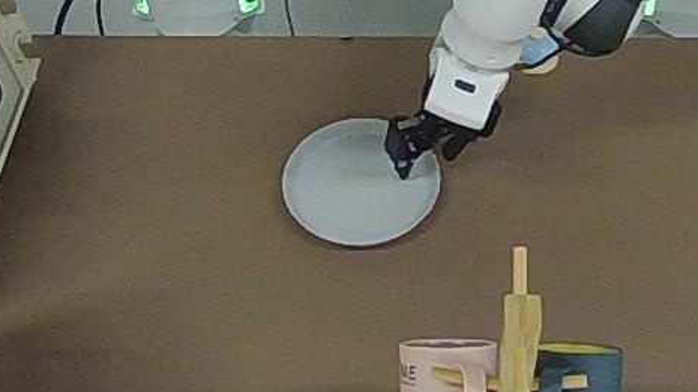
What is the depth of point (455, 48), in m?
0.929
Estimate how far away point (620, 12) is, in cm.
92.2
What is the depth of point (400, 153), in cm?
104.4
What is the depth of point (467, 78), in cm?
93.9
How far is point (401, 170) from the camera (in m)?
1.096
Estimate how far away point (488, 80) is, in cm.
94.5
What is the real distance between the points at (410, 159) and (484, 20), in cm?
24.0
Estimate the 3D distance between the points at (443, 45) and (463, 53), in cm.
2.6
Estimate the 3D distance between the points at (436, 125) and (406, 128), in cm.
3.7
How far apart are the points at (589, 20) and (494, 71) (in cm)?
10.8
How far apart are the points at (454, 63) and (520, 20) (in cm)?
9.1
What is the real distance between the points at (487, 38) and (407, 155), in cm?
21.7
